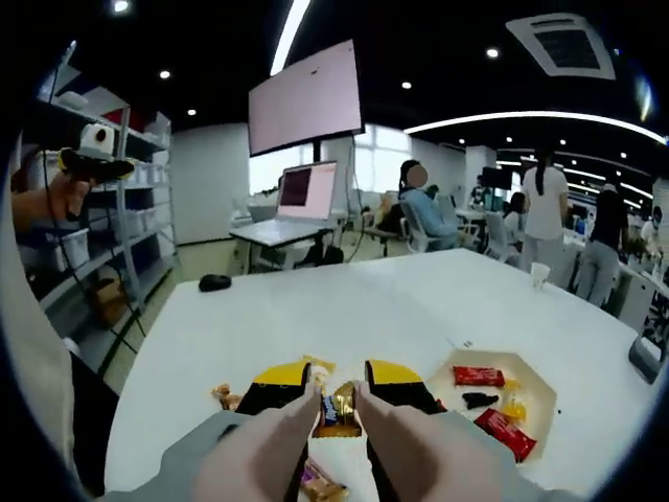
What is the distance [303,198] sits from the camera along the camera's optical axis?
848 millimetres

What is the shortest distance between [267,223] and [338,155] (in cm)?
425.7

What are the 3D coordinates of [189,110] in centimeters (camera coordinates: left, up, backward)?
(255.2, 255.7, -250.8)

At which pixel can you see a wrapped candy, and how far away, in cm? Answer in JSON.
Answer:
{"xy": [337, 411], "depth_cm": 9.1}

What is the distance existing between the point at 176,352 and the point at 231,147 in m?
4.63

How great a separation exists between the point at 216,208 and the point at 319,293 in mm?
4361

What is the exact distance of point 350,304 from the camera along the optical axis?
0.48 metres

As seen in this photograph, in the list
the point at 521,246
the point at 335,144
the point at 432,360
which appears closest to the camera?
the point at 432,360

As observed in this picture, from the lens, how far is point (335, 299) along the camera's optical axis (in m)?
0.51

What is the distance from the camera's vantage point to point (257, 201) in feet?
7.92

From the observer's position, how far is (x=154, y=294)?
189.5 cm

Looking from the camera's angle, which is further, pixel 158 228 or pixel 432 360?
pixel 158 228

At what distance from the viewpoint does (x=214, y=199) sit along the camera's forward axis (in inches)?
153.65

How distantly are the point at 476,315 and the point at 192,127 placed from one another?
5245 mm

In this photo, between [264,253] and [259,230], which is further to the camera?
[264,253]

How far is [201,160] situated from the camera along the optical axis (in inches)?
140.50

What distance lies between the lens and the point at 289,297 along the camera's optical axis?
50.9cm

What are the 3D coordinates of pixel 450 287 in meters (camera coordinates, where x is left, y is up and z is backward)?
(-0.311, -0.078, -0.557)
